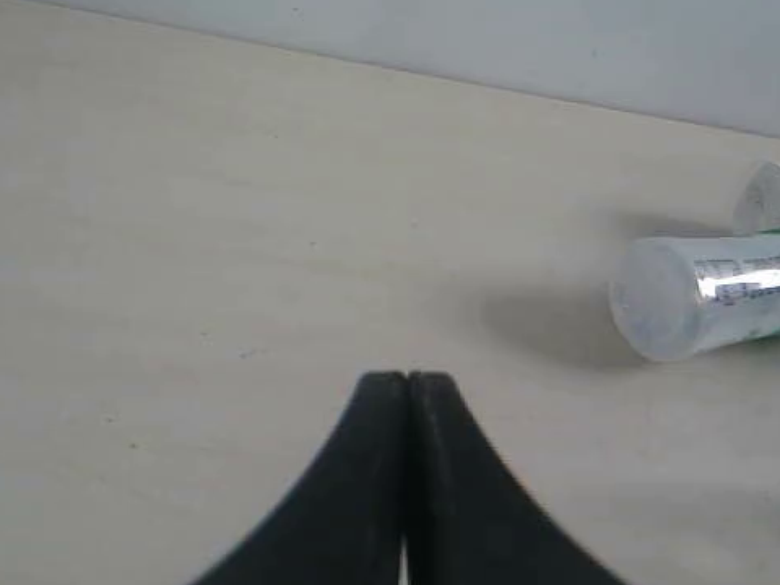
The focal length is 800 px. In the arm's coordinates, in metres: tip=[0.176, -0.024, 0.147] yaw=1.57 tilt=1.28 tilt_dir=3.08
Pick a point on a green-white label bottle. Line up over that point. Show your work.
Green-white label bottle: pixel (749, 291)
Going straight down, the gripper lands: below the image
Offset right in the image ~ 0.202 m
Offset up in the image ~ 0.222 m
Image right, in the arm's axes = (cos(yaw), sin(yaw)) = (cos(1.57), sin(1.57)) = (0.001, 1.000)
Image up, in the arm's axes = (-sin(yaw), cos(yaw)) = (-1.000, 0.001)
Move = offset right * image right + offset up * image up = 0.202 * (0.001, 1.000) + 0.222 * (-1.000, 0.001) = (-0.222, 0.202) m
New position = tip + move = (0.176, -0.024) + (-0.222, 0.202) = (-0.046, 0.178) m
Distance to move = sqrt((-0.222)**2 + 0.202**2) = 0.300 m
Lined up to begin with (within 0.02 m)? 0.300 >= 0.02, so no
